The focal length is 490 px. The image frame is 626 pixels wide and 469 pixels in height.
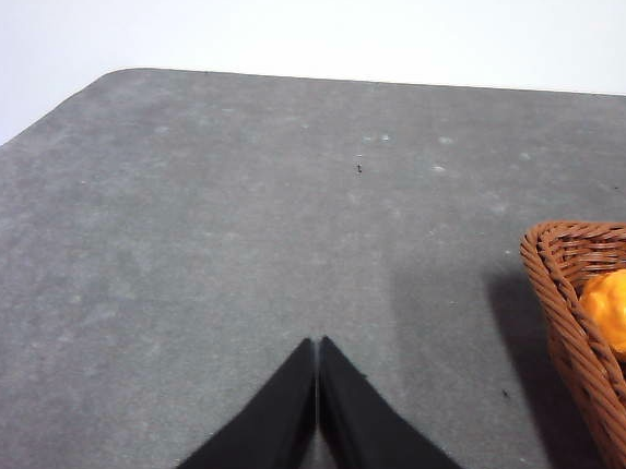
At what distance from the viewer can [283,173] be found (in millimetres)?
464

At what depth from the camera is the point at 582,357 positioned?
20.0cm

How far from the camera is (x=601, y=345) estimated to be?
0.200 m

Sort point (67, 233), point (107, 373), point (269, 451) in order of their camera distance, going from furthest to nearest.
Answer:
point (67, 233) > point (107, 373) > point (269, 451)

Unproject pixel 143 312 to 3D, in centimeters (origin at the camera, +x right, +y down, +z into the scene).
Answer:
(-10.2, 4.7, 30.4)

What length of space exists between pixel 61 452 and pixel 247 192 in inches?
9.92

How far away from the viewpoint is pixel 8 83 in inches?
29.66

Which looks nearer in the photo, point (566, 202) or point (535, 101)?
point (566, 202)

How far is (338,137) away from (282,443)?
1.586 feet

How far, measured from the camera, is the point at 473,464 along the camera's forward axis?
23.0 centimetres

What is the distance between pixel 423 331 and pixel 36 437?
0.684ft

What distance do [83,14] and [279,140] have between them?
0.383 metres

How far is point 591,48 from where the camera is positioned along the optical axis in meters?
0.683

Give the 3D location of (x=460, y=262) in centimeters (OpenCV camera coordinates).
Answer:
(10.8, 2.0, 36.0)

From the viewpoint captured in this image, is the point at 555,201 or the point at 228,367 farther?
the point at 555,201

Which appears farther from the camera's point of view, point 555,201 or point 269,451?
point 555,201

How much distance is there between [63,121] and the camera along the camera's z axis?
0.545m

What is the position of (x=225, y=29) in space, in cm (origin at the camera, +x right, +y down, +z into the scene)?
(-12.2, -28.6, 69.5)

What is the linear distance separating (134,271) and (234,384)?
121mm

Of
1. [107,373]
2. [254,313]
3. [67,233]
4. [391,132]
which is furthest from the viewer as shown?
[391,132]

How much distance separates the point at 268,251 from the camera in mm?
362

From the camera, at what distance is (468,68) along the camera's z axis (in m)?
0.706

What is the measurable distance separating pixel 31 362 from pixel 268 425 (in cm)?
23.6
